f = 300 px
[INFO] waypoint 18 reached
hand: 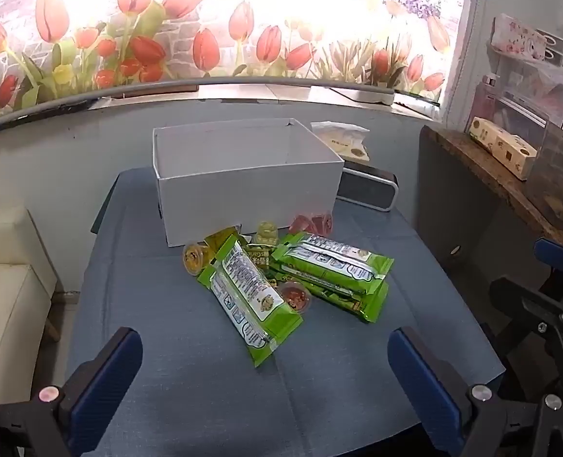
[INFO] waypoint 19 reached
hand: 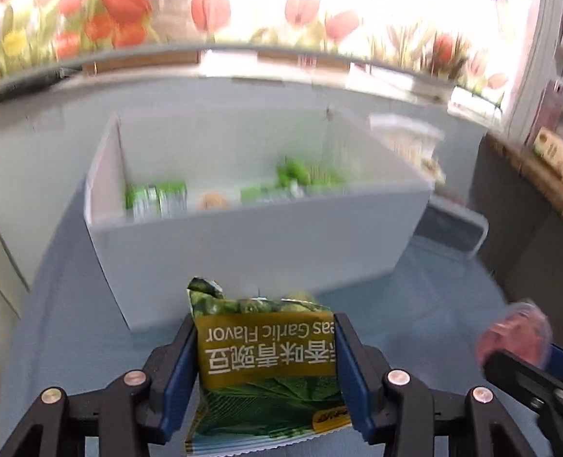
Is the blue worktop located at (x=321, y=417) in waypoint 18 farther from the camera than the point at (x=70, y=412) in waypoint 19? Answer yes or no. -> Yes
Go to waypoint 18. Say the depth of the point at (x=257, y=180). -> 42.1 centimetres
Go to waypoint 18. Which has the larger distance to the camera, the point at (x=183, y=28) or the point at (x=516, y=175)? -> The point at (x=516, y=175)
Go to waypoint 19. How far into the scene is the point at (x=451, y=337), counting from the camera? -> 26.2 centimetres
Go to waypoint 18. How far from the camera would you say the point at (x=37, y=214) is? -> 68.2 centimetres
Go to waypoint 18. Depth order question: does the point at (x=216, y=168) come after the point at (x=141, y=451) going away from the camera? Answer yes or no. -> Yes
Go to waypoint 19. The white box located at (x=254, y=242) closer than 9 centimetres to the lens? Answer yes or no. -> No
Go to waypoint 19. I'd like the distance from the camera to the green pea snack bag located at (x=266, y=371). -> 9.8 centimetres
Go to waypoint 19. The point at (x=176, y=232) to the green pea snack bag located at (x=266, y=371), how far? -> 11.0 centimetres
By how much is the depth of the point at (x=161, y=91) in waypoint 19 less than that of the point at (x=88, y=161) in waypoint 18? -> 21.5 centimetres
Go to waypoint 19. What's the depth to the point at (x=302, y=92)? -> 48.4 centimetres
